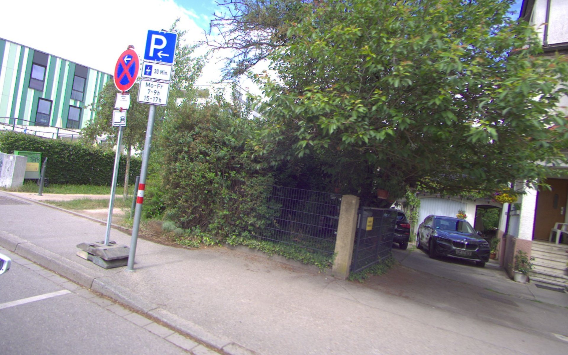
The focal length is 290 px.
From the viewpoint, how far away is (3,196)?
28.3ft

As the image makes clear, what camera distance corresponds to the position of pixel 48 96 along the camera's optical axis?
30.9 meters

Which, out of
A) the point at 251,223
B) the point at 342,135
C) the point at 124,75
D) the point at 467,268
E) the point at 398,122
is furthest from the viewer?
the point at 467,268

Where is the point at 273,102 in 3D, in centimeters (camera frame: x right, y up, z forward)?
(-15, 99, 363)

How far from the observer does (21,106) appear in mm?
29547

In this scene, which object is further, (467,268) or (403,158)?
(467,268)

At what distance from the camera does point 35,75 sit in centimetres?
3364

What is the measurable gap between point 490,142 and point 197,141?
4.83 meters

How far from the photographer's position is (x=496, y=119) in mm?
3336

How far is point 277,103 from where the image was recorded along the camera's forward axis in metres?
3.74

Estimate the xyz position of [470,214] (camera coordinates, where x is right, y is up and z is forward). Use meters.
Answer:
(9.62, -1.43, 15.18)

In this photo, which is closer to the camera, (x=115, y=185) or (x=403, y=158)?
(x=403, y=158)

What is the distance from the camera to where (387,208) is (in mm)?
8060

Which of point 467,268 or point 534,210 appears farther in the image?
point 467,268

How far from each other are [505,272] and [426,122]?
8825 mm

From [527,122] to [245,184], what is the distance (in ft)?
14.9

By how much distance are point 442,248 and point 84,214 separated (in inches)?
441

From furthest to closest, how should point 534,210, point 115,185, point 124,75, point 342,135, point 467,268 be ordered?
point 115,185 > point 467,268 > point 534,210 > point 124,75 > point 342,135

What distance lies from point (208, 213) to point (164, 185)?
123 centimetres

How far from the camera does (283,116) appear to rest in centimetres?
414

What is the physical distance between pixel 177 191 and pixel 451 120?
511 centimetres

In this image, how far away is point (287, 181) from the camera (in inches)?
307

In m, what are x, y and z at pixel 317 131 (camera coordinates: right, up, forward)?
(0.47, 0.74, 4.18)
